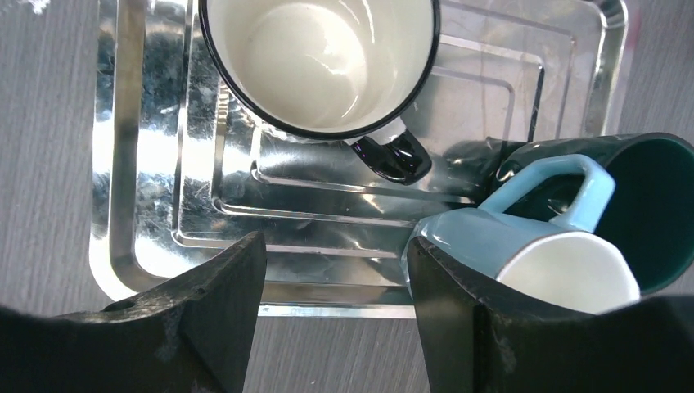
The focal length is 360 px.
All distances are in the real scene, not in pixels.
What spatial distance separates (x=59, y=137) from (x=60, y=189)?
0.030 metres

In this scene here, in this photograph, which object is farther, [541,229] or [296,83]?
[296,83]

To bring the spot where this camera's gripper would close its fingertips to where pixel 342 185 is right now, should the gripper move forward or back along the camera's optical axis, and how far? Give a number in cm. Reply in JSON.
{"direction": "forward", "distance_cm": 8.7}

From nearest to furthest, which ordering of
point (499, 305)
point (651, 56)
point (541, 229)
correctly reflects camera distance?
point (499, 305)
point (541, 229)
point (651, 56)

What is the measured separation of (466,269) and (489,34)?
0.206m

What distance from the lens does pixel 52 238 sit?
0.205 m

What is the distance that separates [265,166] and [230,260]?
0.121 m

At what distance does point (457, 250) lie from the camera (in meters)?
0.176

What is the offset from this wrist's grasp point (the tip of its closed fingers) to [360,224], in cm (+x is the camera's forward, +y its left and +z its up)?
(9.4, -1.5, 0.2)

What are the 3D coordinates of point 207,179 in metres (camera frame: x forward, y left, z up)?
(0.218, 0.083, 0.013)

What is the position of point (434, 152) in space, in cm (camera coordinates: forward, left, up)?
(24.7, -6.4, 3.4)

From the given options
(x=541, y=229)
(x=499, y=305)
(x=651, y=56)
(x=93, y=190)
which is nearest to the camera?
(x=499, y=305)

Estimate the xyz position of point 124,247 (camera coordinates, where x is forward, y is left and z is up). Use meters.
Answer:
(0.212, 0.131, -0.028)

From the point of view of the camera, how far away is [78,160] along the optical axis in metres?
0.202

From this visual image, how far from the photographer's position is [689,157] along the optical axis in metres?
0.190

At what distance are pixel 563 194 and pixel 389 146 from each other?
103 mm

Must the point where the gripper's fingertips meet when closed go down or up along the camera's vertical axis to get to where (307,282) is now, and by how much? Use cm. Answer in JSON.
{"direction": "down", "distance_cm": 3.8}

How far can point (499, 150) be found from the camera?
0.846 ft

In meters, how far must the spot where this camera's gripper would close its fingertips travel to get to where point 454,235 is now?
0.074

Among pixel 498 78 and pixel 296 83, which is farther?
pixel 498 78

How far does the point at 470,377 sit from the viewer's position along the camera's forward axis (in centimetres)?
7.8

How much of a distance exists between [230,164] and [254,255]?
0.104 m

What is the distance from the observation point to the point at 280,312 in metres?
0.232

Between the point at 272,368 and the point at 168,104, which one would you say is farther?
the point at 272,368

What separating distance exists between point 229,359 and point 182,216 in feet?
0.450

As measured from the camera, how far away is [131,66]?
19.8 cm

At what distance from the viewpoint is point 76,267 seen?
210 mm
